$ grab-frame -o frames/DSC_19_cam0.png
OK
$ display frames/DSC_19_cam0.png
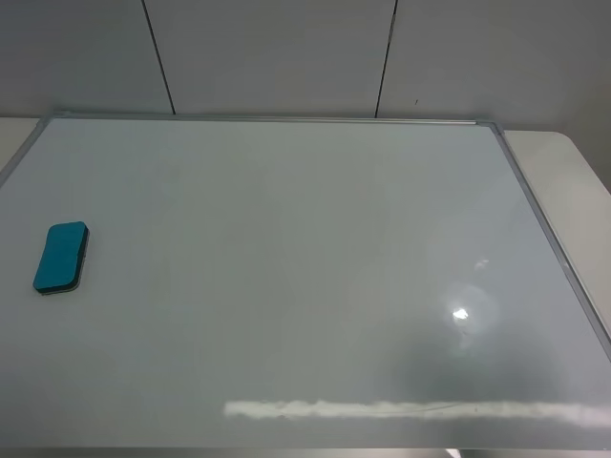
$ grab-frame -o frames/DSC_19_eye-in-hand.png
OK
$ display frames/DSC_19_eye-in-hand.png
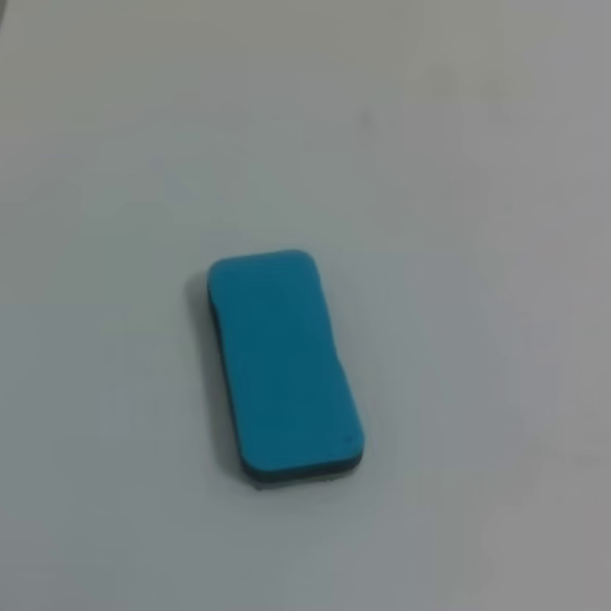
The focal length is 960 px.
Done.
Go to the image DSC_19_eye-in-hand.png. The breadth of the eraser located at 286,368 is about 5 centimeters.
